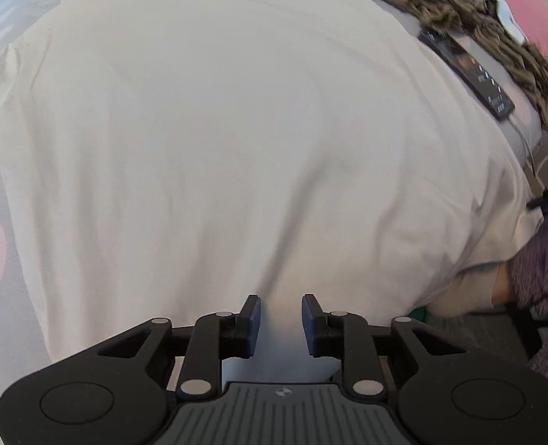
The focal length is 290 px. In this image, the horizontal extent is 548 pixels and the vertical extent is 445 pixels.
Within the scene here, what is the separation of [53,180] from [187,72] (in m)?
0.146

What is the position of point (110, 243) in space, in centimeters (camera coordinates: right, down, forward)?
(-10.7, 1.3, 17.1)

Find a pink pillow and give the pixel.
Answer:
(525,13)

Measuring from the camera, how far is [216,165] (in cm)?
19.7

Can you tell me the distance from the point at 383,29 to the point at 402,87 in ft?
0.378

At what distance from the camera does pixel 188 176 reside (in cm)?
19.2

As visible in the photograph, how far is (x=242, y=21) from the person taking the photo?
0.264 metres

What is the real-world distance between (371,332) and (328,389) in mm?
37

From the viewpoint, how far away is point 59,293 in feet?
0.504

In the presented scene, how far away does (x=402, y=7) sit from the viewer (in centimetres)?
31.6

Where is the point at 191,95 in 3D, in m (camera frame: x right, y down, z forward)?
(-0.068, -0.104, 0.218)

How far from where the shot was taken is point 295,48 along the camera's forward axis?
0.251 metres

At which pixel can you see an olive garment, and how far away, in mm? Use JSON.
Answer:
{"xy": [478, 21], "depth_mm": 307}

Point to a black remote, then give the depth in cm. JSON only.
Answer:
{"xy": [466, 72], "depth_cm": 28.0}

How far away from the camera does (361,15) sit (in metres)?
0.298

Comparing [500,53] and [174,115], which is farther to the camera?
[500,53]

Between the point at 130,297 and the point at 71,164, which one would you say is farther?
the point at 71,164

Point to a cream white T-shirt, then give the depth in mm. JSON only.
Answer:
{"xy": [234, 135], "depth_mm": 207}

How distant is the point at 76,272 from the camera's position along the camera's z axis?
0.522ft

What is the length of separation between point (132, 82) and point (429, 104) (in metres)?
0.282

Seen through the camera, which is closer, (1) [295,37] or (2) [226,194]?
(2) [226,194]
